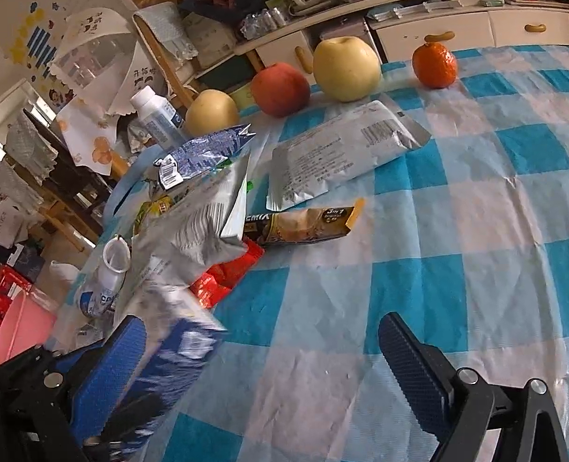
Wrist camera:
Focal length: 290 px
Question: The checked tabletop near column 473, row 217 — depth in mm? Answer in JSON.
Answer: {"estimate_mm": 152}

Question: I want to know how far the spot at pixel column 397, row 290 is from the camera. [mm] Answer in JSON.
Answer: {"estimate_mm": 151}

Question: What's the camera-distance offset of the spot at pixel column 395, row 11 beyond the spot at pixel column 365, row 192 in mm? Answer in JSON.
Answer: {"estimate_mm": 694}

Question: Kindly provide the distance between the spot at pixel column 397, row 290 and the spot at pixel column 310, row 442. [mm] Answer in JSON.
Answer: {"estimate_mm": 94}

